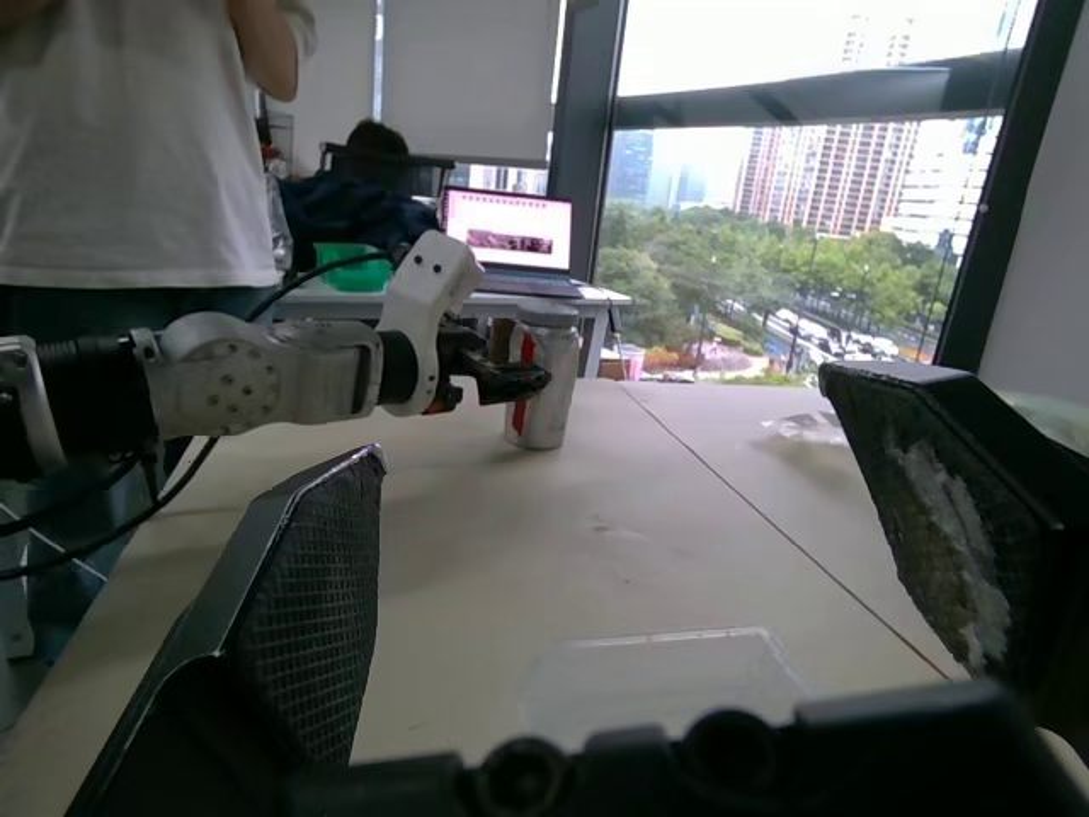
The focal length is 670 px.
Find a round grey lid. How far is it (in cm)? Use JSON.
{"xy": [535, 310], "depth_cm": 52.8}
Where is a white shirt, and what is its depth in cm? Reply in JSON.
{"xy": [133, 186], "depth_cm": 88.9}
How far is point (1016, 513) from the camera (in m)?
0.060
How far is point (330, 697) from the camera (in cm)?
7.2
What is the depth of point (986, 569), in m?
0.065
